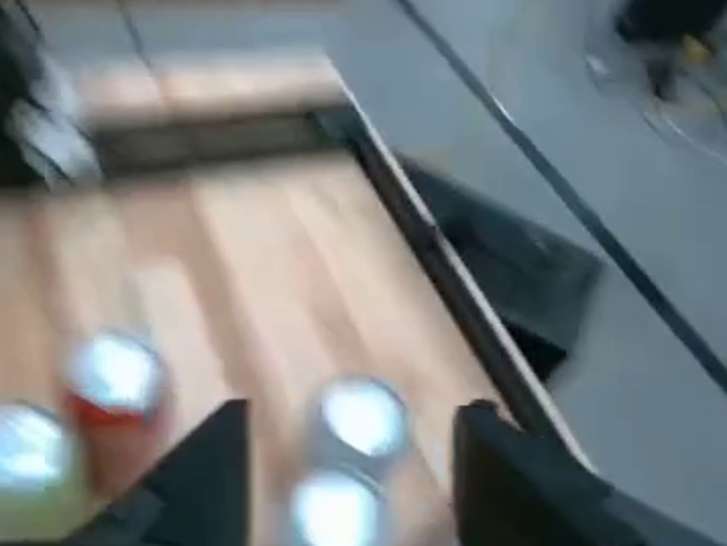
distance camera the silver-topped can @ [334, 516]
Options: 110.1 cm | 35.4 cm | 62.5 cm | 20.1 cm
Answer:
35.4 cm
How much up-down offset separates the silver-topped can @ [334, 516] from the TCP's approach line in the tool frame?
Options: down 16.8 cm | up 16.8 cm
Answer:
down 16.8 cm
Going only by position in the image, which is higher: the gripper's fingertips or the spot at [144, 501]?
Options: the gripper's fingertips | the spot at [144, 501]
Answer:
the gripper's fingertips
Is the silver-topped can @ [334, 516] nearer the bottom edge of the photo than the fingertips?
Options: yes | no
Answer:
yes
